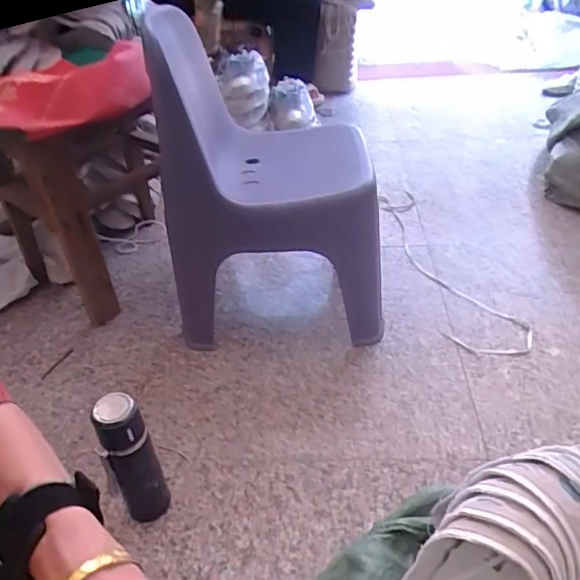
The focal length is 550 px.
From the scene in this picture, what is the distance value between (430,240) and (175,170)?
692 mm

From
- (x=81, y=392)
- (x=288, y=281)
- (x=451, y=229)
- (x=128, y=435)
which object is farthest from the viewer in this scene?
(x=451, y=229)

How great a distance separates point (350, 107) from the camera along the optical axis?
1.778m

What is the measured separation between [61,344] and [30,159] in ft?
1.326

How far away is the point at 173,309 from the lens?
1157 millimetres

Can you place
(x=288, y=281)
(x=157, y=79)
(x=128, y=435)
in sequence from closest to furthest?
(x=128, y=435) → (x=157, y=79) → (x=288, y=281)

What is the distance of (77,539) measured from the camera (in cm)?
28.3

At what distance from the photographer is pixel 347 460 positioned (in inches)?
36.08

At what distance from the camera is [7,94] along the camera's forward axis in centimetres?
89.1

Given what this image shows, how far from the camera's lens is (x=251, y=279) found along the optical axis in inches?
48.93

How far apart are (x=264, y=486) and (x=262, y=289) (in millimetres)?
468

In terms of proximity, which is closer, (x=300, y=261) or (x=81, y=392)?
(x=81, y=392)

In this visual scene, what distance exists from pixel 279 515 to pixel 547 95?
1.869 m

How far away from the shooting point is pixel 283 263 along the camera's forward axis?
4.115ft

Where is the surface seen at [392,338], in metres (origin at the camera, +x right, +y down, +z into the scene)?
(0.206, 0.099, 1.119)

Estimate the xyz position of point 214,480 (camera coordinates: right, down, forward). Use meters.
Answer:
(-0.121, 0.308, 0.888)

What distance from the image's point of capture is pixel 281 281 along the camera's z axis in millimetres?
1234

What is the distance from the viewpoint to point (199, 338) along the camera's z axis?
1.076m

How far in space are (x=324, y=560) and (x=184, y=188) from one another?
60.8 cm

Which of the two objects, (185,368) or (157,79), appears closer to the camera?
(157,79)

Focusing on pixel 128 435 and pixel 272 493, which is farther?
pixel 272 493

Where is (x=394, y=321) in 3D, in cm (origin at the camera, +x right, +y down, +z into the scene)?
(21.5, 6.6, 114.6)

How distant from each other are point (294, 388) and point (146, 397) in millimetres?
277
